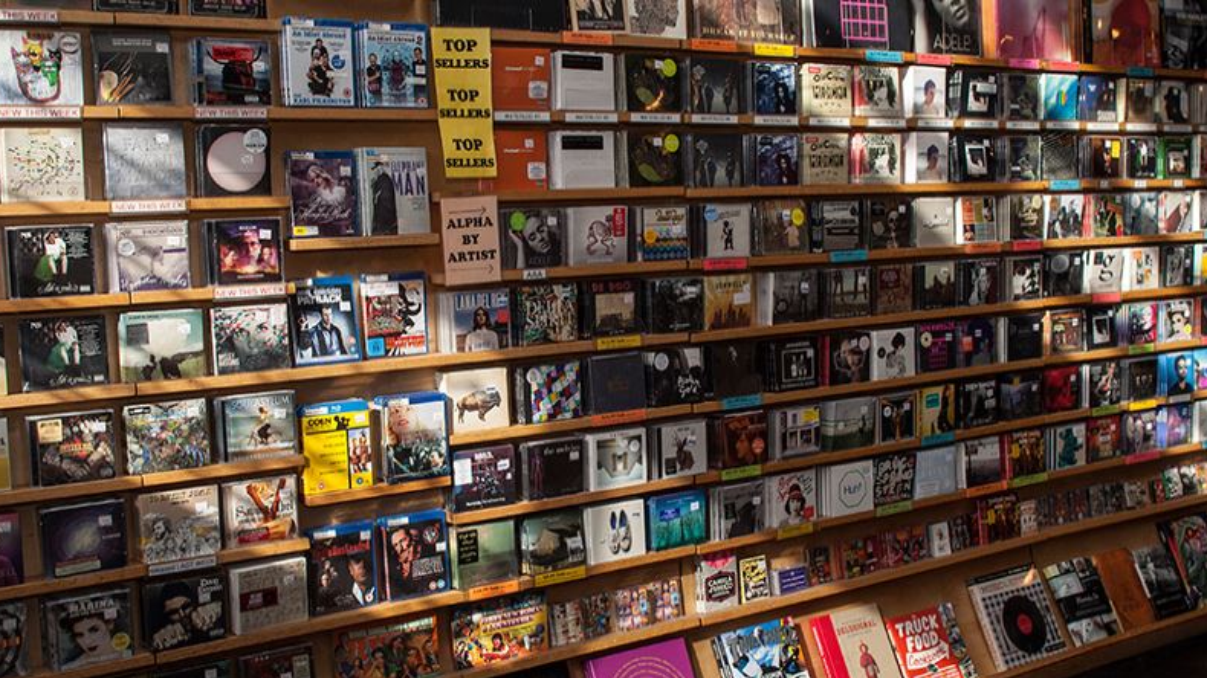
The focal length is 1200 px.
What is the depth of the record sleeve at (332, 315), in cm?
365.8
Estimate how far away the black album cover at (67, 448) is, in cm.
333.6
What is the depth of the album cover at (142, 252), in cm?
338.9
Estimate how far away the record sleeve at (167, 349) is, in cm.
342.0
